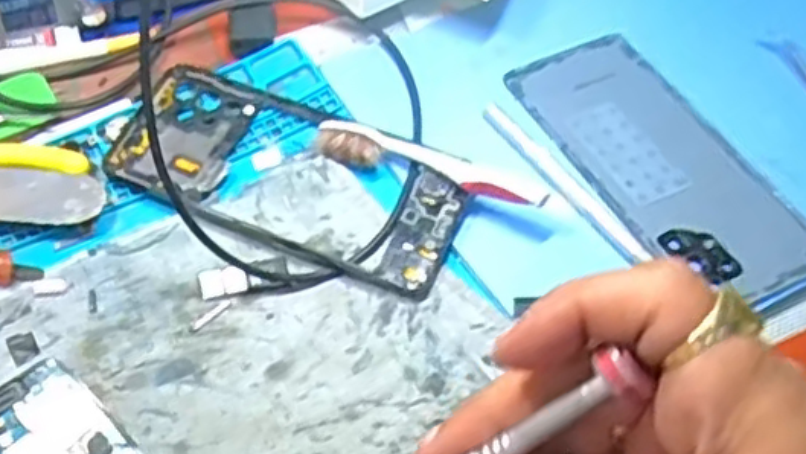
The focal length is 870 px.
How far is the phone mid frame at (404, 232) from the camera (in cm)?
39.3
